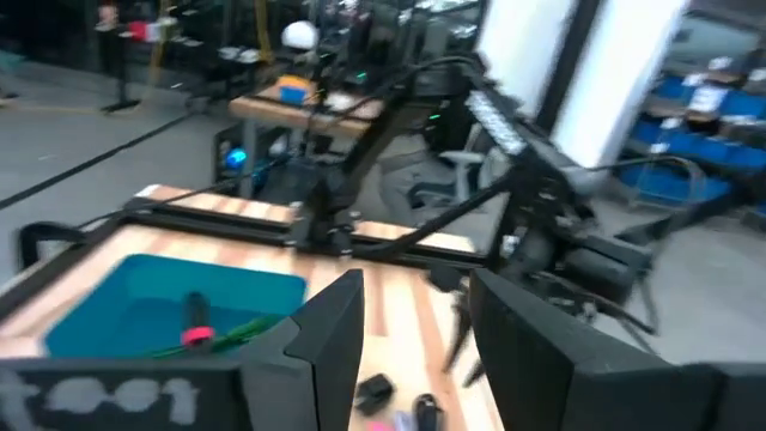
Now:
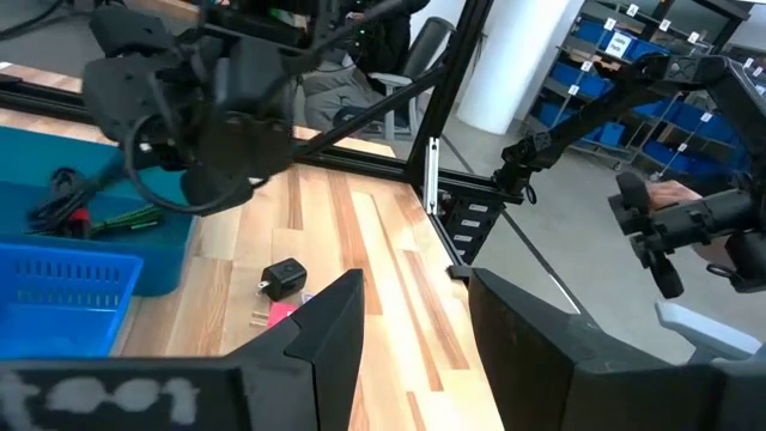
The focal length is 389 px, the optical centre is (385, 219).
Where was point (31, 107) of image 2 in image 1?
[173, 227]
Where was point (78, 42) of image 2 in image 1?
[195, 139]
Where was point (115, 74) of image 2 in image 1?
moved
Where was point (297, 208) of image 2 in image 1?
[383, 314]
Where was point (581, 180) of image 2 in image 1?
[679, 244]
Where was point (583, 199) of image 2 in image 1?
[684, 266]
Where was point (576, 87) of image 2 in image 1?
[662, 146]
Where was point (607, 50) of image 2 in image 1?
[690, 106]
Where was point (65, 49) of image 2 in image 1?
[185, 146]
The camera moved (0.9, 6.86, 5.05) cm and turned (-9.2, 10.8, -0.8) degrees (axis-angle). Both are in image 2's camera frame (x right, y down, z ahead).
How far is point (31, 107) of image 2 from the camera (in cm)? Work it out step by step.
In image 1: (173, 227)
Lens distortion: small
Without the rotation = (173, 227) rotated by (9.2, -10.8, 0.8) degrees = (63, 157)
Shift in y = 157 - 107 = 50 px
Pixels from centre = 157 - 219 = -62 px
Depth = (focal length * move down - pixels from centre * move ahead) / shift = (389 * 6.86 - (-62) * 5.05) / 50 = (2668.54 - (-313.1)) / 50 = 2981.64 / 50 = 59.6 cm
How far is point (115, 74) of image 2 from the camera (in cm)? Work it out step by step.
In image 1: it moved, so can't triangulate
Estimated depth ~ 26.9 cm
